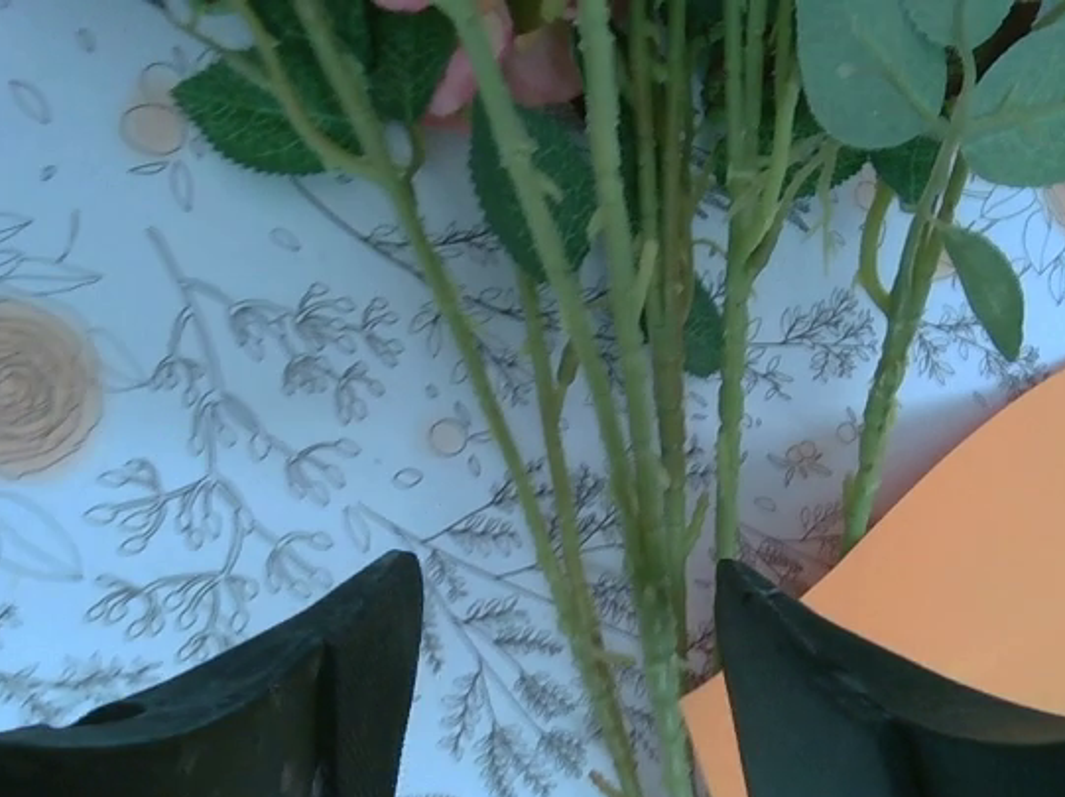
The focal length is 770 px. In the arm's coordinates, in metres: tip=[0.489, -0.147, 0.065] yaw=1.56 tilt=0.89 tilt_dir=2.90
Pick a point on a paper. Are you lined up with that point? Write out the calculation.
Paper: at (1064, 565)
Spot straight below the gripper: (518, 545)
Error right in the image: about 0.166 m
Error up in the image: about -0.011 m
Image right, in the arm's axes = (cos(yaw), sin(yaw)) = (cos(1.56), sin(1.56)) = (0.011, 1.000)
Image up, in the arm's axes = (-sin(yaw), cos(yaw)) = (-1.000, 0.011)
Move = error right * image right + error up * image up = 0.166 * (0.011, 1.000) + (-0.011) * (-1.000, 0.011) = (0.013, 0.166) m
Goal = tip + move = (0.489, -0.147) + (0.013, 0.166) = (0.502, 0.019) m
Distance to move = sqrt(0.013^2 + 0.166^2) = 0.167 m
Lined up (within 0.02 m)? 0.167 >= 0.02, so no
